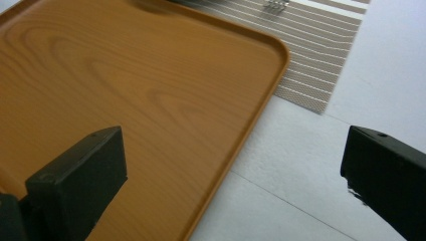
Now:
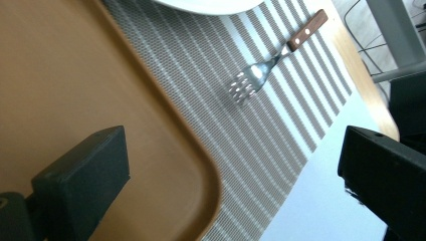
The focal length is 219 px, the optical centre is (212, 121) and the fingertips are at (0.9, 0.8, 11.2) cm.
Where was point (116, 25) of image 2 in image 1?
[192, 9]
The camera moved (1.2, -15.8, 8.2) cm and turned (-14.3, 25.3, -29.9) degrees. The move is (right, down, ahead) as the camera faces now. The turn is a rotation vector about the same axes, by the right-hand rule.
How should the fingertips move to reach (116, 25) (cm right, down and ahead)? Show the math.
Same point in image 1: (192, 9)
Lens distortion: small
Corrected for the turn = (192, 9) rotated by (14.3, -25.3, 29.9) degrees = (172, -107)
Disparity in y = -107 - 25 = -132 px
Pixels from centre = -107 - 121 = -228 px
Depth = (focal length × move down - pixels from centre × move ahead) / disparity = (219 × (-15.8) - (-228) × 8.2) / (-132) = (-3460.2 - (-1869.6)) / (-132) = -1590.6 / (-132) = 12.0 cm
Right of the camera = (x - centre x) × depth / focal length = (116 - 212) × 12.0 / 219 = -5.3 cm
Down from the camera = (y - centre y) × depth / focal length = (25 - 121) × 12.0 / 219 = -5.3 cm
Offset = (right, down, depth) - fingertips = (-5.3, -5.3, 12.0) - (0.9, 0.8, 11.2) = (-6.2, -6.1, 0.8) cm
Between the fingers? no
